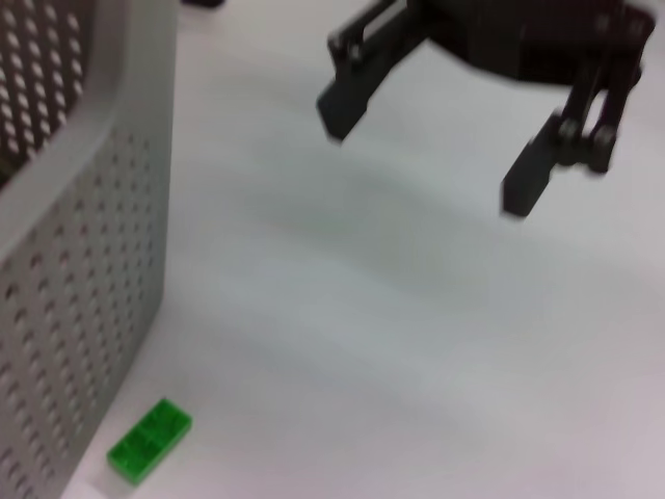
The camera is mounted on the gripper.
How far does the green block near (151, 442) lie from the point of view of this shot? Use a full sentence.
=> Seen from the camera, the green block near (151, 442) lies at a depth of 250 millimeters.
Compute the depth of pixel (293, 154) in camera coordinates. Tell me briefly.
=> Pixel (293, 154) sits 388 millimeters from the camera.
Given pixel (555, 463) and pixel (641, 338), return the one farther from the camera. Use a full sentence.
=> Comparing how far pixel (555, 463) and pixel (641, 338) are from the camera, the farther is pixel (641, 338).
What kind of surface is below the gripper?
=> A plain white surface
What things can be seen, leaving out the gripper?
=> A grey perforated basket, a small green block, and part of something dark at the top edge
Which sits further from the lens, pixel (195, 173) or pixel (496, 423)? Use a full sentence.
=> Of the pair pixel (496, 423) and pixel (195, 173), the one farther out is pixel (195, 173).
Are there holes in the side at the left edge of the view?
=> Yes, the grey side there is covered in rows of small holes.
